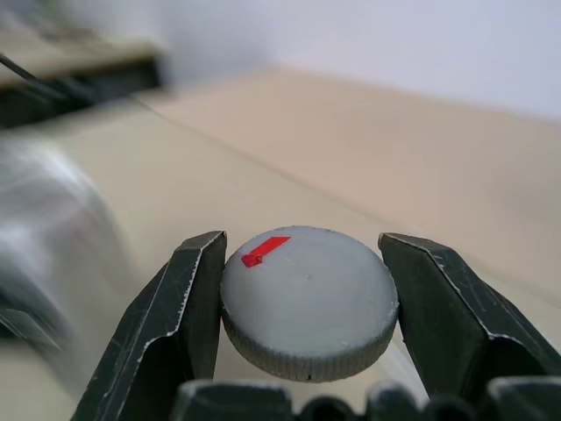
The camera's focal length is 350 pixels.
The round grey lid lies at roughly 0.082m from the camera.
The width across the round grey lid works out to 0.043m.
